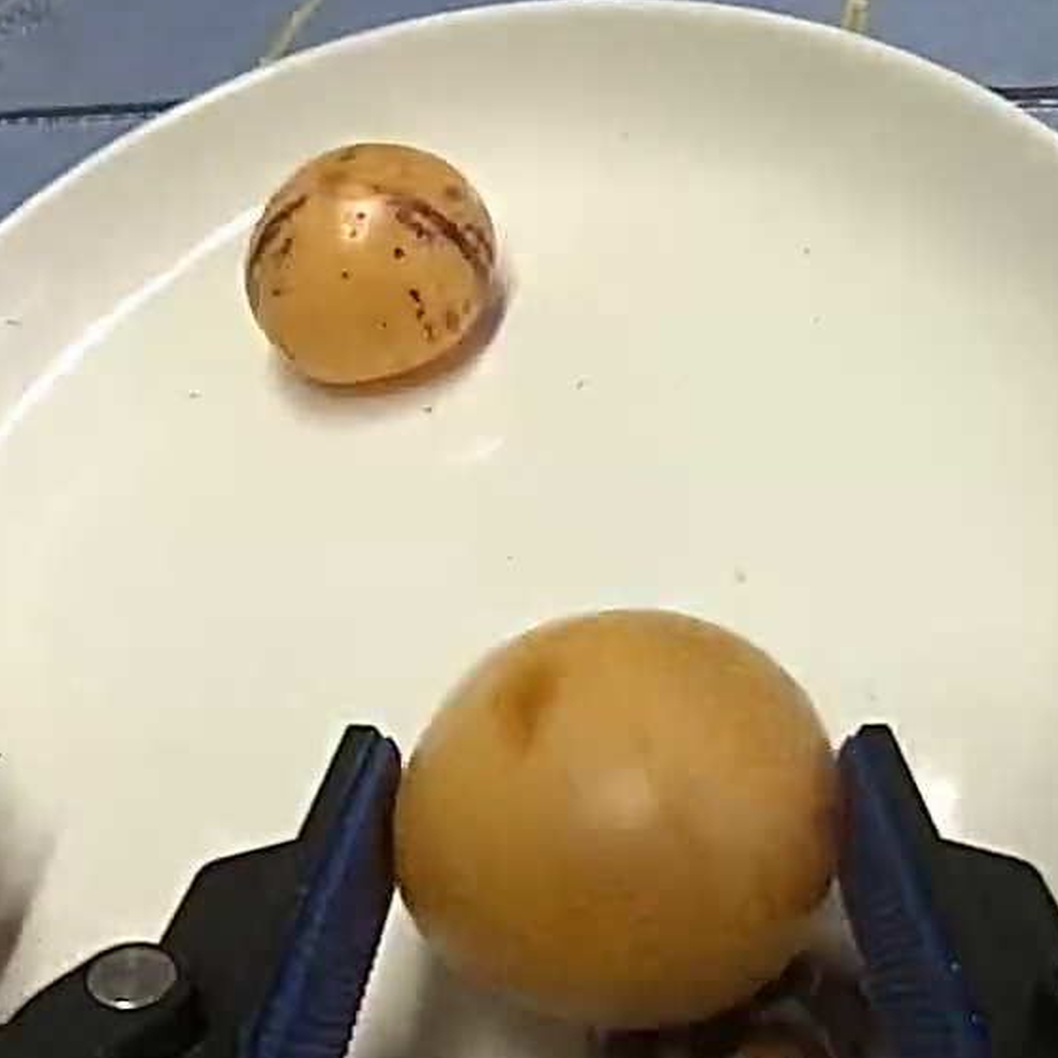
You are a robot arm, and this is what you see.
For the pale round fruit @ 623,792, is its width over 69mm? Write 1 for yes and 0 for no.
0
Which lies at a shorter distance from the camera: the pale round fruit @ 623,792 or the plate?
pale round fruit
